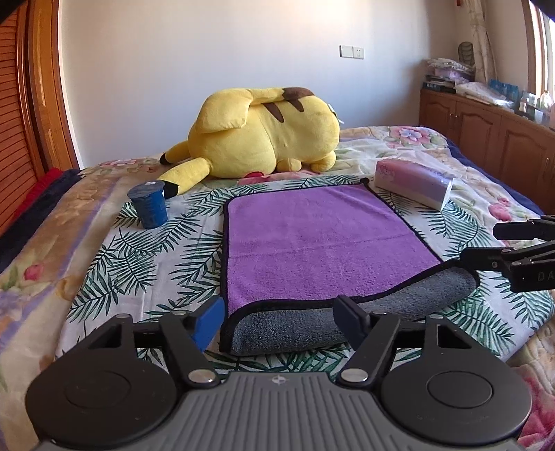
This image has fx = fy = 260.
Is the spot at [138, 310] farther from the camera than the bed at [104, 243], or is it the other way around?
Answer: The bed at [104, 243] is further.
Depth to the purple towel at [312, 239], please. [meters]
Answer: Around 0.358 m.
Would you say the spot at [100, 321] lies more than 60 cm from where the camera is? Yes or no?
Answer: no
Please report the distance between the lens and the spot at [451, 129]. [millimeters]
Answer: It's roughly 1319 mm from the lens.
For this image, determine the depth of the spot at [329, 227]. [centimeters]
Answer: Roughly 38.3 cm from the viewpoint.
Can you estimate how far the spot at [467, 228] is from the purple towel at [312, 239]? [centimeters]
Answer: Close to 29.8 cm.
